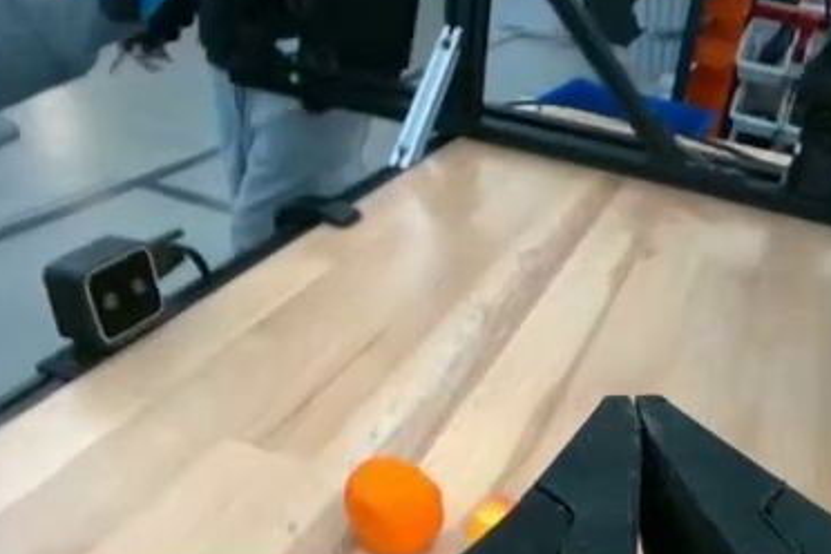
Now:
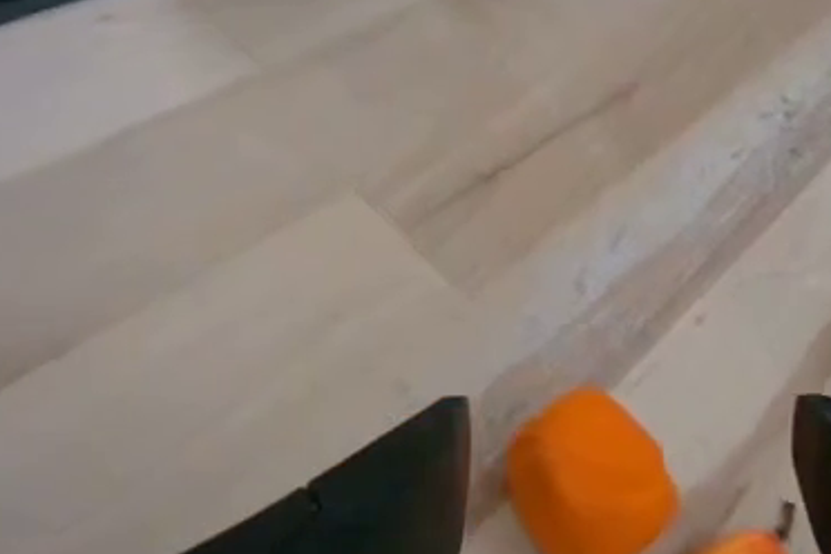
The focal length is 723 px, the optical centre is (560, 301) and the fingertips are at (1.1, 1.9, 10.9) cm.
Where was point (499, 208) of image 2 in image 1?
[314, 417]
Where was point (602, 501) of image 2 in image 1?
[405, 514]
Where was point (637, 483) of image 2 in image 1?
[423, 498]
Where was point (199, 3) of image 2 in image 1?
[106, 381]
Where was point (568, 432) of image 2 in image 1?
[370, 480]
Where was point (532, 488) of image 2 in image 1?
[368, 524]
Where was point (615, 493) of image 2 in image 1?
[412, 507]
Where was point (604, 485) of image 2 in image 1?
[404, 505]
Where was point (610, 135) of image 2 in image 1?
[376, 358]
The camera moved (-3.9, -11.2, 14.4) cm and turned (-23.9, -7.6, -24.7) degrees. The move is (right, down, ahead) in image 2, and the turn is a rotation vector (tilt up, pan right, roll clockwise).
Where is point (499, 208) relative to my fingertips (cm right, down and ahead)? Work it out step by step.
Match in image 1: (314, 417)
Lens distortion: small
Without the rotation = (314, 417) rotated by (23.9, 7.6, 24.7) degrees = (446, 24)
Shift in y = 24 − 208 = -184 px
Pixels from centre = 24 − 301 = -277 px
Depth = (focal length × move down − pixels from centre × move ahead) ÷ shift = (723 × (-11.2) − (-277) × 14.4) ÷ (-184) = (-8097.6 − (-3988.8)) ÷ (-184) = -4108.8 ÷ (-184) = 22.3 cm
Right of the camera = (x − centre x) × depth ÷ focal length = (499 − 560) × 22.3 ÷ 723 = -1.9 cm
Down from the camera = (y − centre y) × depth ÷ focal length = (208 − 301) × 22.3 ÷ 723 = -2.9 cm
From the fingertips = (right, down, depth) − fingertips = (-1.9, -2.9, 22.3) − (1.1, 1.9, 10.9) = (-3.0, -4.8, 11.4) cm
Is that point where the fingertips would close? no
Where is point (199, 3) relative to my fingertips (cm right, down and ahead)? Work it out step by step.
Match in image 1: (106, 381)
Lens distortion: small
Without the rotation = (106, 381) rotated by (23.9, 7.6, 24.7) degrees = (267, -101)
Shift in y = -101 − 3 = -104 px
Pixels from centre = -101 − 301 = -402 px
Depth = (focal length × move down − pixels from centre × move ahead) ÷ shift = (723 × (-11.2) − (-402) × 14.4) ÷ (-104) = (-8097.6 − (-5788.8)) ÷ (-104) = -2308.8 ÷ (-104) = 22.2 cm
Right of the camera ≈ -11.2 cm
Down from the camera ≈ -9.3 cm
From the fingertips = (right, down, depth) − fingertips = (-11.2, -9.3, 22.2) − (1.1, 1.9, 10.9) = (-12.3, -11.2, 11.3) cm
Is that point where the fingertips would close? no
